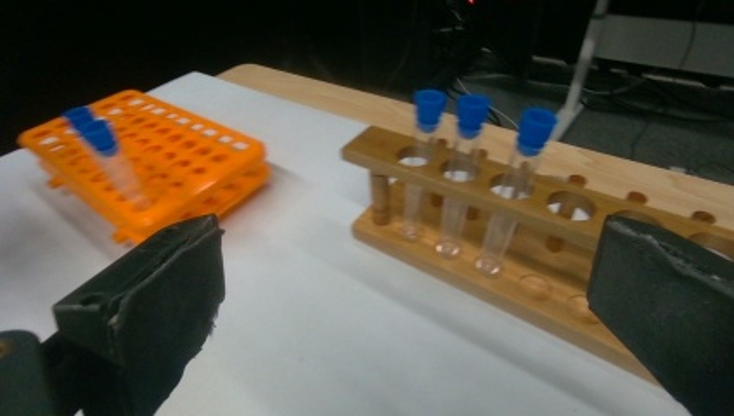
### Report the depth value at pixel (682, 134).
55.3 in.

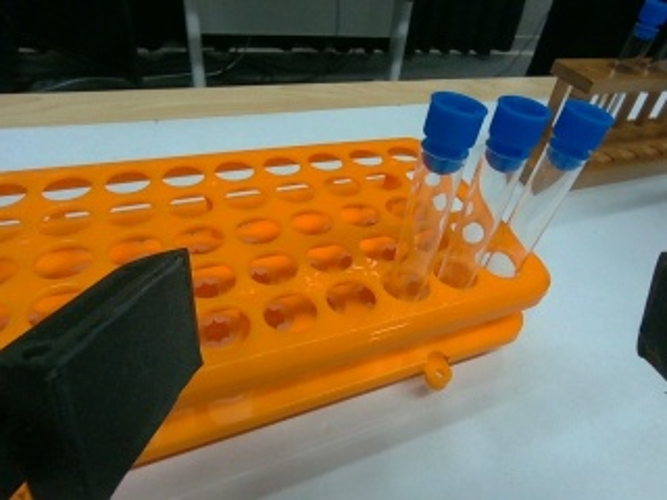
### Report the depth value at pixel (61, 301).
6.1 in.

